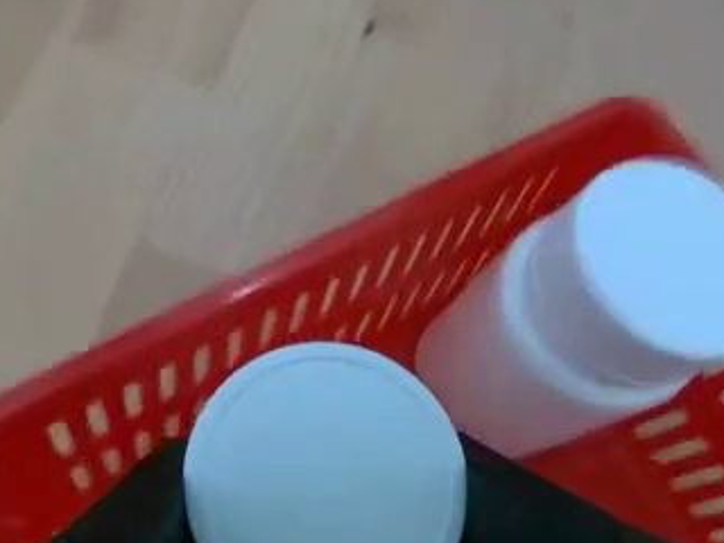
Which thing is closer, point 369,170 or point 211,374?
point 211,374

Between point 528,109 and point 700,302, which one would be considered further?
point 528,109

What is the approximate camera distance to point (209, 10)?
21.2 centimetres

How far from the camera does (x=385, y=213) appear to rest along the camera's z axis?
0.432 feet

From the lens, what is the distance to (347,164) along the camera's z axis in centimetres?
20.3

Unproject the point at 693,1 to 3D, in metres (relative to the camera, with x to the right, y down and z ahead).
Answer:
(0.104, -0.086, 0.263)

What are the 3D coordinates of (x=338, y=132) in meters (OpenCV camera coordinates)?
(-0.007, -0.038, 0.207)

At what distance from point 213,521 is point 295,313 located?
0.057 m

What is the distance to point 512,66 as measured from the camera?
0.762ft

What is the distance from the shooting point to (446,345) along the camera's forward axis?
0.528 feet

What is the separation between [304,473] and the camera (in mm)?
89

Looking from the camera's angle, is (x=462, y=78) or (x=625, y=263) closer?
(x=625, y=263)

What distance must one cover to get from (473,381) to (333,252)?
0.046 meters

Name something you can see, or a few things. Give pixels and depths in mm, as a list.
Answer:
- round cap [326, 478]: 90 mm

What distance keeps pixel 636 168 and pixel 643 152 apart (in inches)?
1.36

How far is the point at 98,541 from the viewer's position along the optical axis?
0.220 ft

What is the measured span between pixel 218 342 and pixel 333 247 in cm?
2.6

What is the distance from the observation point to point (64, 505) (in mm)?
132
